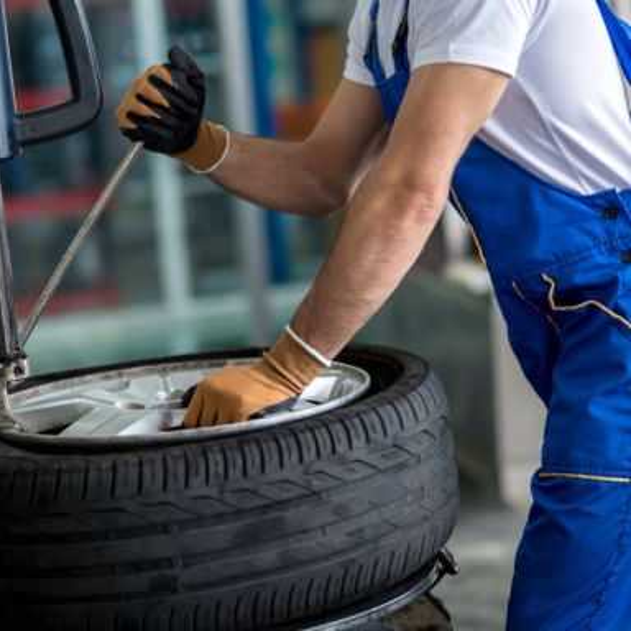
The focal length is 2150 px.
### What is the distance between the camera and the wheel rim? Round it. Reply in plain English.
Roughly 2.7 metres.

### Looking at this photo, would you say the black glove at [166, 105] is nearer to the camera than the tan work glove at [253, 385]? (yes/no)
no

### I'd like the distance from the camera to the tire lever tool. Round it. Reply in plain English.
The camera is 2.7 metres from the tire lever tool.

